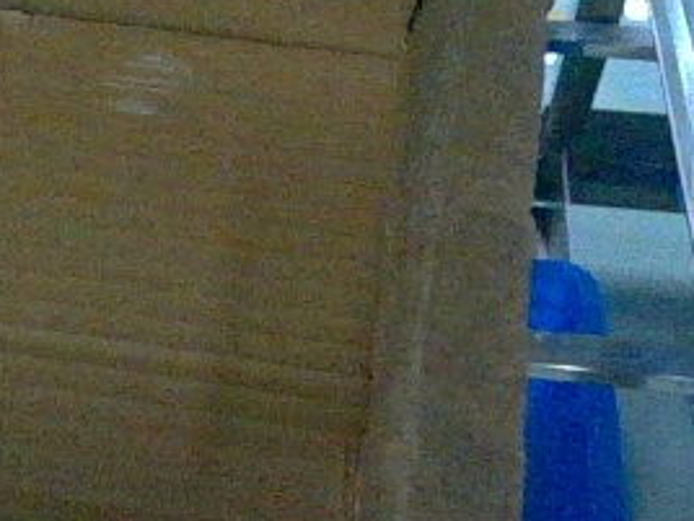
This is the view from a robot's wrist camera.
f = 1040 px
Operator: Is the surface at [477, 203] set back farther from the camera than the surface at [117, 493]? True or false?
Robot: false
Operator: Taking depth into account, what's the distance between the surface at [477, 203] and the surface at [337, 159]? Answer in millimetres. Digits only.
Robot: 218
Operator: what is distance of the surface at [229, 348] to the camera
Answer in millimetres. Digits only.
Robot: 270
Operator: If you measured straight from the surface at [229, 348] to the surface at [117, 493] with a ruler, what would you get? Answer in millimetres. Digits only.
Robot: 47
